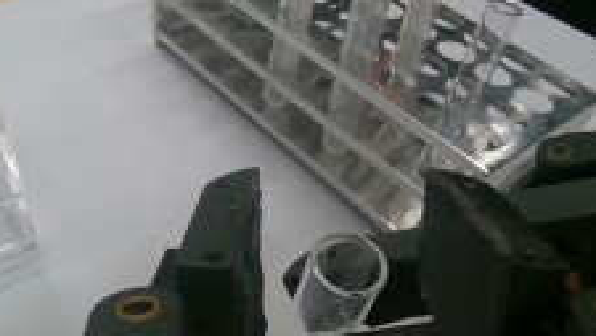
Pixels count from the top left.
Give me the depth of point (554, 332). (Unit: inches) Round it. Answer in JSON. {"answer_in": 3}
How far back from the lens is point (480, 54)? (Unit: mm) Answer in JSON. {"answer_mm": 264}
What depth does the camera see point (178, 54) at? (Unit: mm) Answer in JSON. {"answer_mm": 372}
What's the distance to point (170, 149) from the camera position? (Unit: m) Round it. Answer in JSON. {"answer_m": 0.32}
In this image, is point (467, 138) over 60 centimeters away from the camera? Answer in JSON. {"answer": false}
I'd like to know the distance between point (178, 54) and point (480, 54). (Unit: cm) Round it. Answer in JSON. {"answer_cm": 19}
